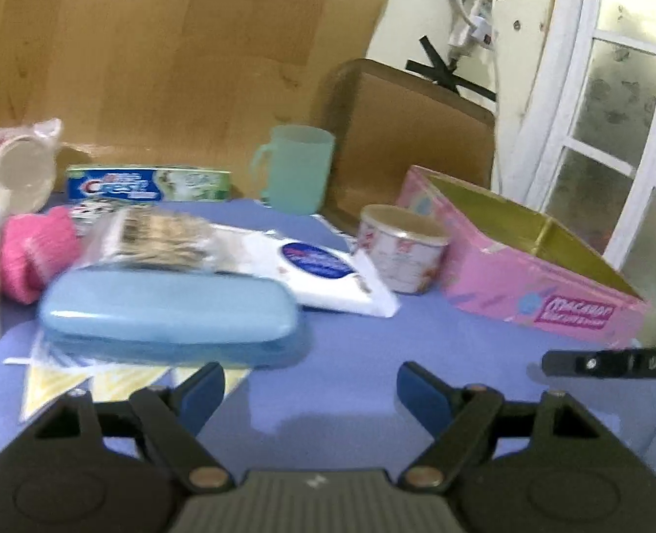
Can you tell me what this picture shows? A gripper's two jaws reach toward a blue-covered surface holding assorted household items, including a mug, a toothpaste box, a light blue case and an open pink box, with cardboard behind them.
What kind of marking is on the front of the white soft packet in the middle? It has a dark blue oval with pale lettering inside it.
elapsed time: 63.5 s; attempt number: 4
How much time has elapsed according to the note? The elapsed time is 63.5 s.
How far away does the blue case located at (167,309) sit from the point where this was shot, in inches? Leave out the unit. 6.4
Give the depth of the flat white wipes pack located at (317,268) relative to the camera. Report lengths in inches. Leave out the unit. 10.2
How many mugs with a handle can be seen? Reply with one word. One
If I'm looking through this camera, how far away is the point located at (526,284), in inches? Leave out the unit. 11.6
